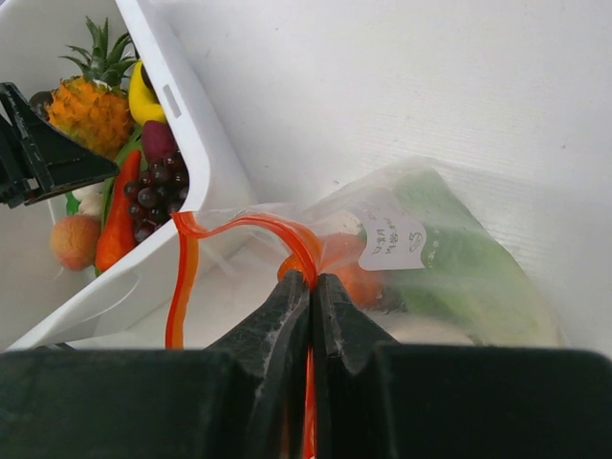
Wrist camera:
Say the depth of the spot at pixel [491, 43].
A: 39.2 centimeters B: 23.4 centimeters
A
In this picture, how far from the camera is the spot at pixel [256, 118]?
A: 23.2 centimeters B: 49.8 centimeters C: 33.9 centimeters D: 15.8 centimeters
B
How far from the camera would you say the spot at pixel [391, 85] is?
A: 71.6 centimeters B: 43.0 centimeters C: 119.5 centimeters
B
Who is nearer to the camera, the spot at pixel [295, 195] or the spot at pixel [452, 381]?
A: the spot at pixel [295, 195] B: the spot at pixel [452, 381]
B
